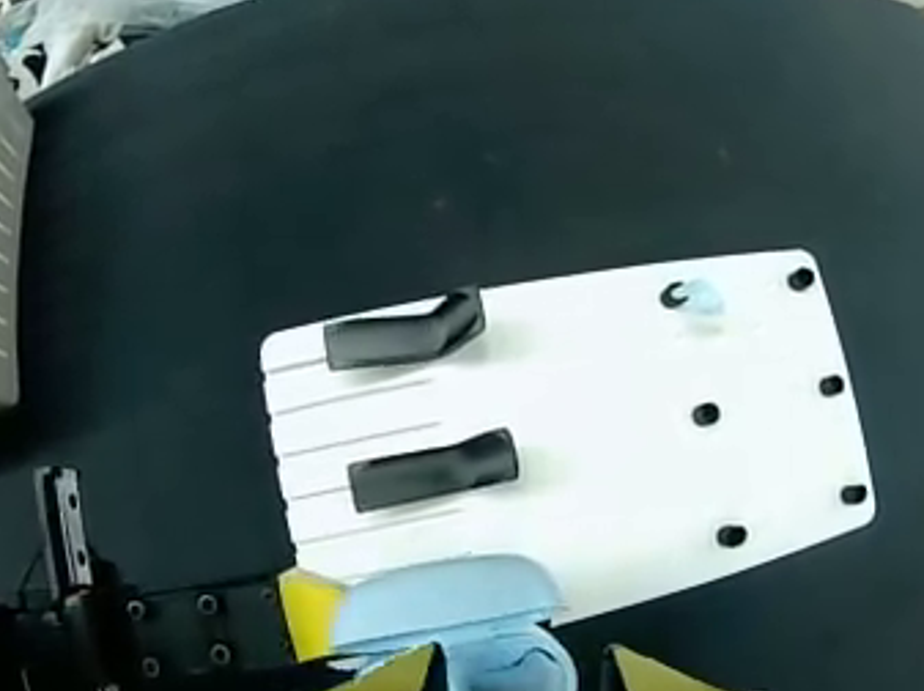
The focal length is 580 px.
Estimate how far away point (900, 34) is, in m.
0.352
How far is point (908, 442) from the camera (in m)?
0.299
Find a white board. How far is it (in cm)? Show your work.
Location: (585, 368)
Edge pixels: (544, 279), (599, 612)
Apparent size = sqrt((599 - 544)^2 + (612 - 279)^2) = 338 px
Physical size ≈ 15.9 cm
Distance from the camera = focal length * physical size / apparent size = 580 * 15.9 / 338 = 27.3 cm
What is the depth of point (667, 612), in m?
0.268
